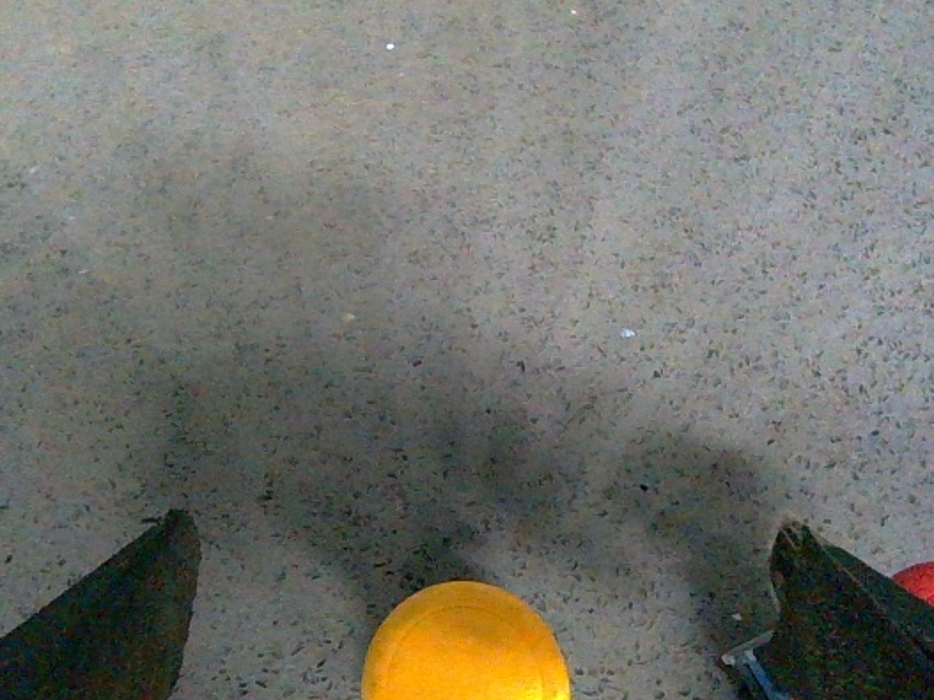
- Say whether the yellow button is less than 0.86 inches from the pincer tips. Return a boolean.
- False
